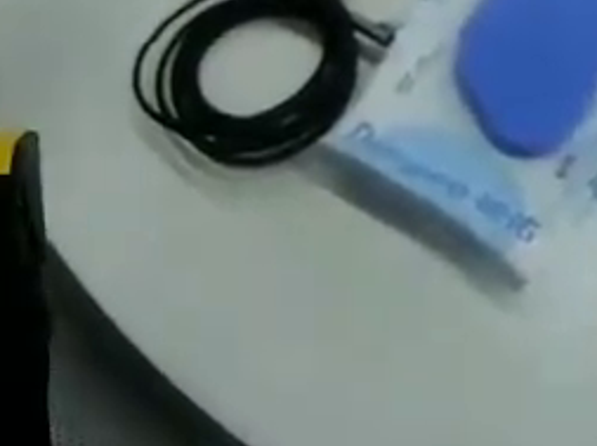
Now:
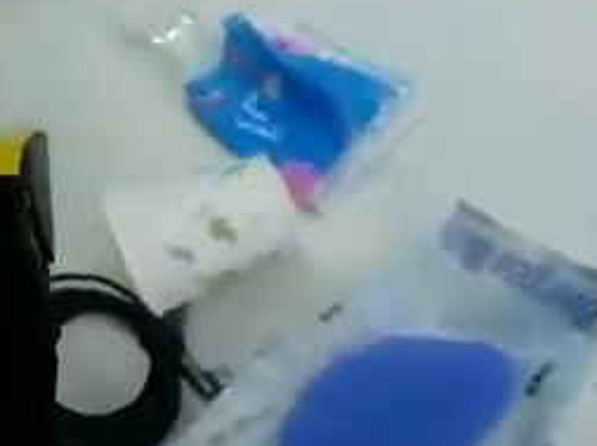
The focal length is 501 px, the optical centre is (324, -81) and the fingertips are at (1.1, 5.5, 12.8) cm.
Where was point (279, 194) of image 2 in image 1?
out of view
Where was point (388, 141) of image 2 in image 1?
out of view
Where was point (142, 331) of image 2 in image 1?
[307, 12]
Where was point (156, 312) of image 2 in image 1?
out of view
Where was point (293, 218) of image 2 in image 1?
out of view
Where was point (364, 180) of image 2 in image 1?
out of view
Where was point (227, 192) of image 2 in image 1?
out of view
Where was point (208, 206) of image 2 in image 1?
out of view
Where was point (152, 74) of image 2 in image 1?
out of view
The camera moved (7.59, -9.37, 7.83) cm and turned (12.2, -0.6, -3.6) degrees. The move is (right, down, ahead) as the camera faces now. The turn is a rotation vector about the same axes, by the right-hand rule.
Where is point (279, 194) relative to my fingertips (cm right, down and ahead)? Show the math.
Same point in image 1: out of view, so can't triangulate
Depth by eye ≈ 20.0 cm
Right of the camera ≈ -2.0 cm
Down from the camera ≈ 12.3 cm
Offset = (right, down, depth) - fingertips = (-2.0, 12.3, 20.0) - (1.1, 5.5, 12.8) = (-3.1, 6.8, 7.2) cm
Between the fingers? no
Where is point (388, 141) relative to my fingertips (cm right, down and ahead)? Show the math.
Same point in image 1: out of view, so can't triangulate
Depth by eye ≈ 27.3 cm
Right of the camera ≈ 3.8 cm
Down from the camera ≈ 13.1 cm
Offset = (right, down, depth) - fingertips = (3.8, 13.1, 27.3) - (1.1, 5.5, 12.8) = (2.7, 7.6, 14.5) cm
Between the fingers? no
